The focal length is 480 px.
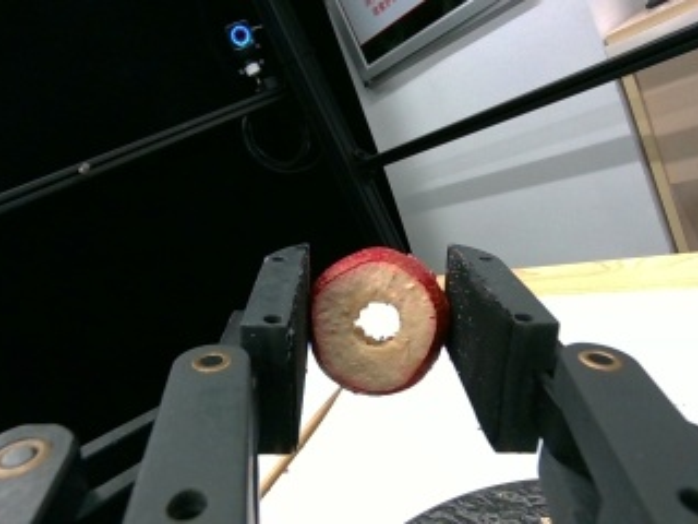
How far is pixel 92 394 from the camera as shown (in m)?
1.138

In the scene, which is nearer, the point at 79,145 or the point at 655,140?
the point at 79,145

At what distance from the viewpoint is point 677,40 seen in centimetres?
86.5

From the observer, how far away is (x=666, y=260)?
411mm

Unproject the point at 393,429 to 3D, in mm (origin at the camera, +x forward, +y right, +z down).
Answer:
(347, 33, 122)

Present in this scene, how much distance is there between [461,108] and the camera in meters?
1.505

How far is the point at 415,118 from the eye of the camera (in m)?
1.622

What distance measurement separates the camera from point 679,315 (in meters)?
0.318

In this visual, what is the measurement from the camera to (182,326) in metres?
1.275

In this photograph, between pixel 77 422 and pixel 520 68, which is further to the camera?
pixel 520 68

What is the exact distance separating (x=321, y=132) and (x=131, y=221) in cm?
61.5

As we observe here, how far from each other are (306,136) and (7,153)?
0.807 metres

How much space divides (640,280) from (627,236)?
1127mm

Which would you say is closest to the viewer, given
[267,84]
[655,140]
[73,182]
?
[73,182]

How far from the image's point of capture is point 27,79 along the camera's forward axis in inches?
42.25

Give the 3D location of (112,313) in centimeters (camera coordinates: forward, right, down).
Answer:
(117.1, -59.1, 12.8)

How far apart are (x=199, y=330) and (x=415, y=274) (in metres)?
1.291
